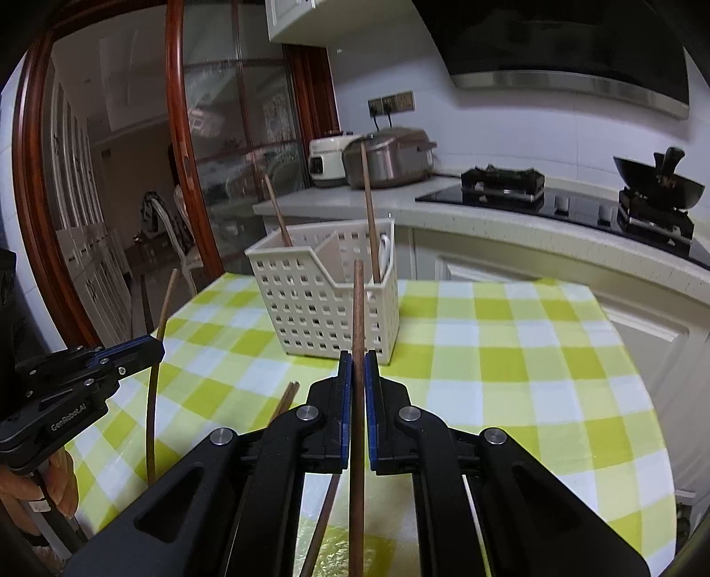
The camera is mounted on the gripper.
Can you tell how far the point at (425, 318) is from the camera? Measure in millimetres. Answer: 380
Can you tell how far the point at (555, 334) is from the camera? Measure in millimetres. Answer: 294
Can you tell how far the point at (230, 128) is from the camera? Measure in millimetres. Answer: 1029
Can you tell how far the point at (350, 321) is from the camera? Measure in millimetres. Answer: 287
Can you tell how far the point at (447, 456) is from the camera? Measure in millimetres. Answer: 61
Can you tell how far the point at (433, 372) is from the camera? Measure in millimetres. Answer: 289
